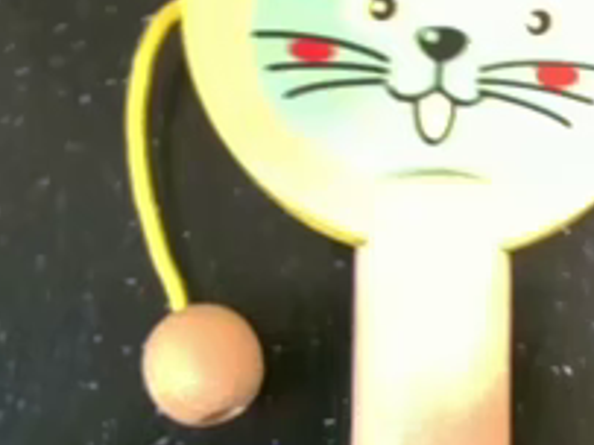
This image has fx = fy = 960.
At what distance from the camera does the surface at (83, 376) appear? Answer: 0.103 m, roughly.
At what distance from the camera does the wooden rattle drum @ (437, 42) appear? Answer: 0.092 m, roughly.
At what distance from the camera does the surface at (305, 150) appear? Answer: 0.092 m, roughly.
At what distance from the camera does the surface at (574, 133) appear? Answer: 0.090 m, roughly.
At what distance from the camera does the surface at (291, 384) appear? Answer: 0.101 m, roughly.
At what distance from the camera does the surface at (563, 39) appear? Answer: 0.091 m, roughly.
